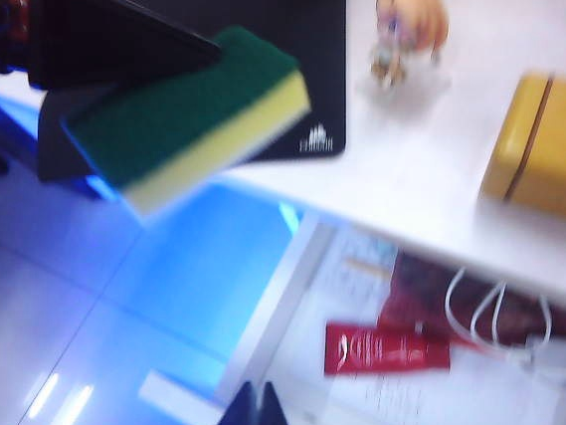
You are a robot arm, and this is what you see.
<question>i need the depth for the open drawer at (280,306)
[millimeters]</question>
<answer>Approximately 450 millimeters.</answer>
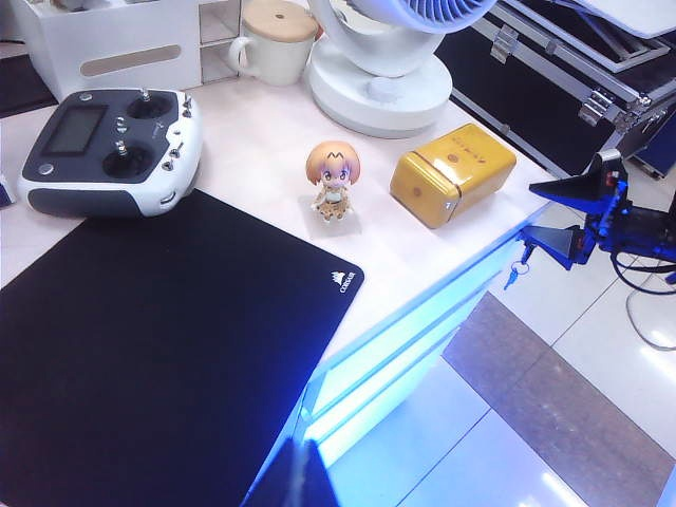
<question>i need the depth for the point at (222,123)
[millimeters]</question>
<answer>Approximately 616 millimeters.</answer>
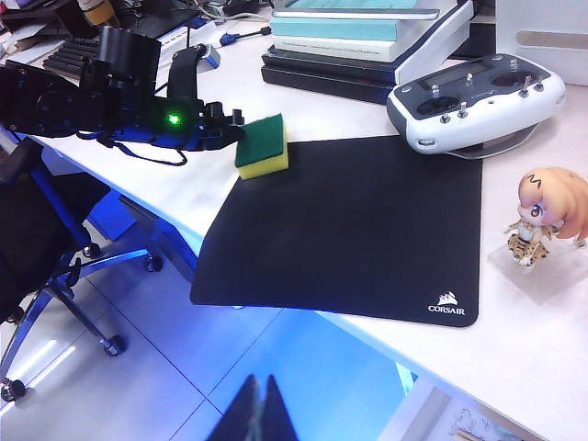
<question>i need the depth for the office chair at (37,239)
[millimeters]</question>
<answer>Approximately 1259 millimeters.</answer>
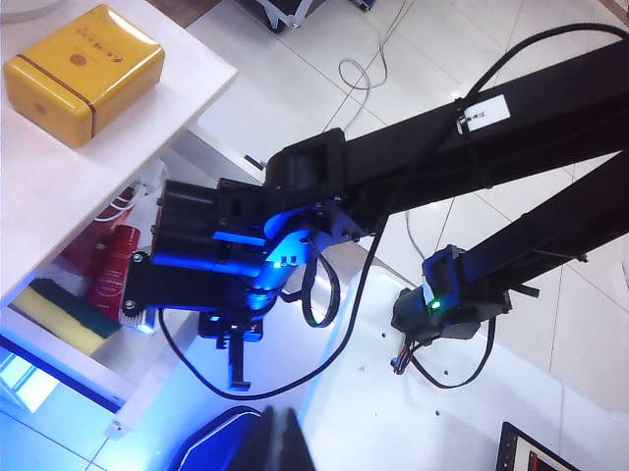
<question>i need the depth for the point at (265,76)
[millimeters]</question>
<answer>Approximately 1649 millimeters.</answer>
